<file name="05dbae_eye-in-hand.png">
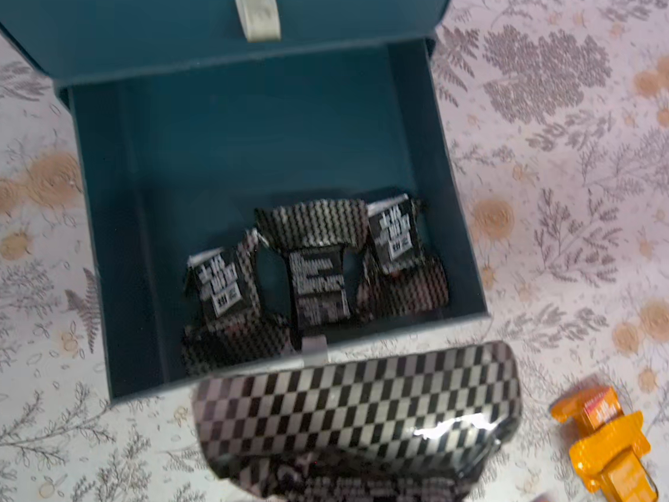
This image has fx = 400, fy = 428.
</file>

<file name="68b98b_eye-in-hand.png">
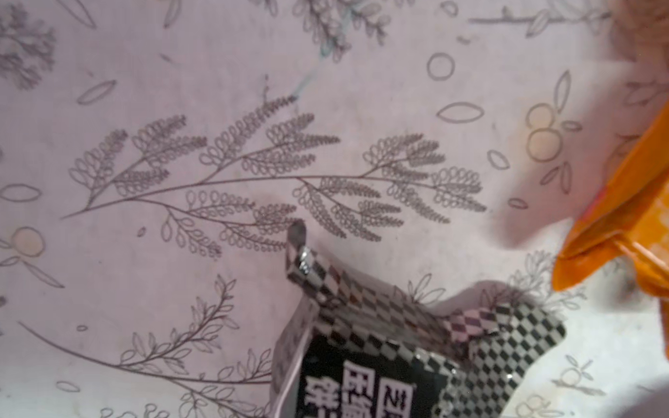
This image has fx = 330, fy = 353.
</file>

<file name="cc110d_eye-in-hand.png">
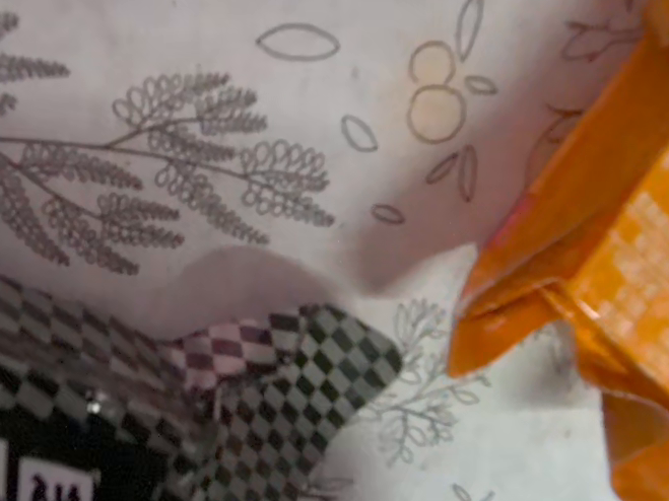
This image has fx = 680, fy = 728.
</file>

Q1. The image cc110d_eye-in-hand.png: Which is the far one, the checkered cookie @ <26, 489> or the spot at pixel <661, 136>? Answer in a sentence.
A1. Between the checkered cookie @ <26, 489> and the spot at pixel <661, 136>, the more distant from the lens is the spot at pixel <661, 136>.

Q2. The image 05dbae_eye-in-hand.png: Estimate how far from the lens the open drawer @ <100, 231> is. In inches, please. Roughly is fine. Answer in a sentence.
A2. Seen from the camera, the open drawer @ <100, 231> lies at a depth of 9 inches.

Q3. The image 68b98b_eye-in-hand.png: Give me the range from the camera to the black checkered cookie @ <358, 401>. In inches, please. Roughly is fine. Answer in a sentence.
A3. Seen from the camera, the black checkered cookie @ <358, 401> lies at a depth of 3 inches.

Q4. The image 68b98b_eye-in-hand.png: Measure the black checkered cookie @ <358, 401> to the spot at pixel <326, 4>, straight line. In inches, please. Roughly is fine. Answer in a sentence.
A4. The direct distance between the black checkered cookie @ <358, 401> and the spot at pixel <326, 4> works out to 3 inches.

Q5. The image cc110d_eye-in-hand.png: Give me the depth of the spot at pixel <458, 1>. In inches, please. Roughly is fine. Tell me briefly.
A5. The depth of the spot at pixel <458, 1> is 4 inches.

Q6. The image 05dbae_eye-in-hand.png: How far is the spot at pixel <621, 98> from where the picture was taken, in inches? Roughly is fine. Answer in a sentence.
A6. The camera is separated from the spot at pixel <621, 98> by 15 inches.

